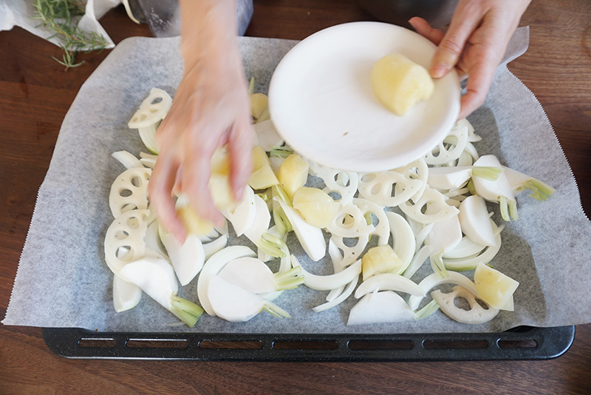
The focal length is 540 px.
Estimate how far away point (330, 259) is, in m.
0.445
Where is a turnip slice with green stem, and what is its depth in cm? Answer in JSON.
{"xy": [259, 276], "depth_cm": 42.4}
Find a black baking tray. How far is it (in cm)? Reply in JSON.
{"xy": [312, 348], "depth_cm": 39.7}
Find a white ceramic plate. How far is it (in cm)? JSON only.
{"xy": [350, 103], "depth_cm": 41.4}
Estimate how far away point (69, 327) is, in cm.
39.3
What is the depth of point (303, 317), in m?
0.419
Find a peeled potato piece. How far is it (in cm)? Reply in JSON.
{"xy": [400, 83], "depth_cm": 38.8}
